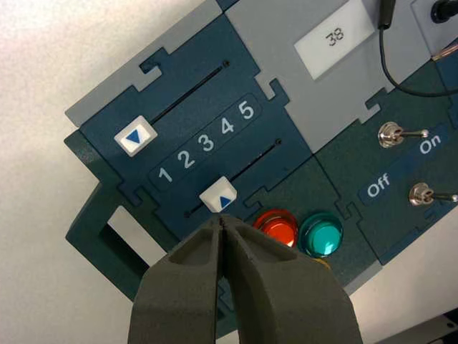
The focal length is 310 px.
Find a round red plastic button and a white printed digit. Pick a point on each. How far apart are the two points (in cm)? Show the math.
Round red plastic button: pixel (277, 228), depth ≈ 19.2 cm
White printed digit: pixel (186, 160), depth ≈ 17.8 cm
Gap across the image ≈ 7.0 cm
Depth gap = 19.2 − 17.8 = 1.4 cm
Distance = √(gap across the image² + depth gap²) = √(7.0² + 1.4²) = 7.1 cm
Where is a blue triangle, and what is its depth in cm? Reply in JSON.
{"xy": [225, 202], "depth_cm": 17.9}
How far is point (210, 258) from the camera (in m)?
0.092
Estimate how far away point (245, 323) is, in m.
0.104
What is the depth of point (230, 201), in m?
0.180
